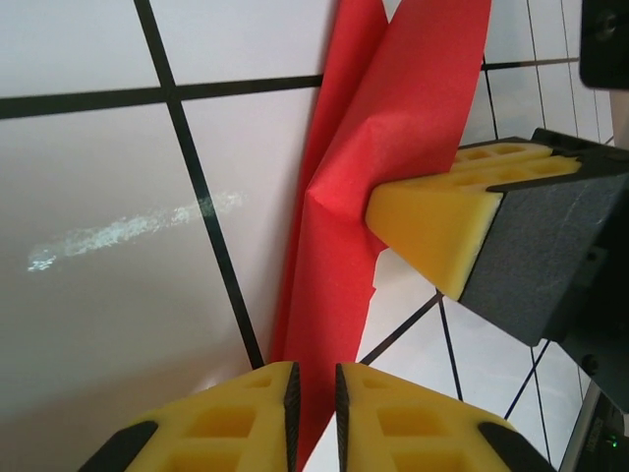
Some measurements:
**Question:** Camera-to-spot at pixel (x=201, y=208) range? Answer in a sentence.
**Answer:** Looking through the camera, the spot at pixel (x=201, y=208) is about 0.100 m away.

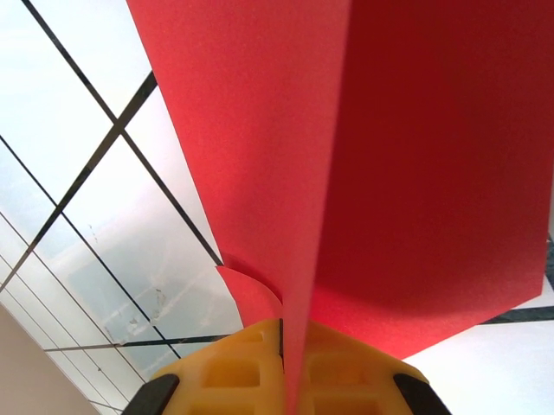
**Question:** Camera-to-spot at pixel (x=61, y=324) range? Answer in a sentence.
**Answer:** Looking through the camera, the spot at pixel (x=61, y=324) is about 0.343 m away.

